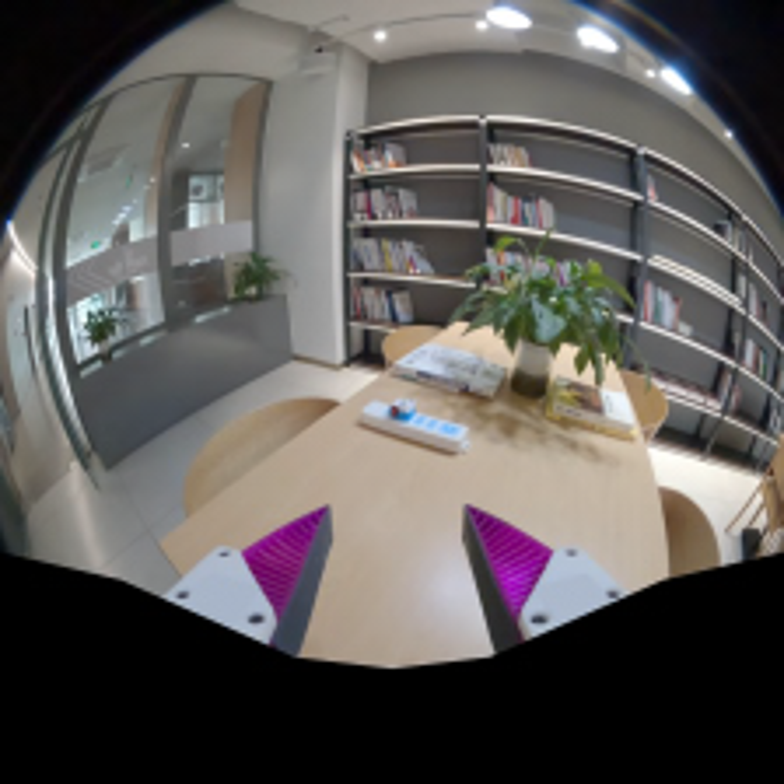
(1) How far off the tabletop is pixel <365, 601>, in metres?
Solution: about 0.000 m
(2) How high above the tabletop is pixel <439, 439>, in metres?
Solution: about 0.023 m
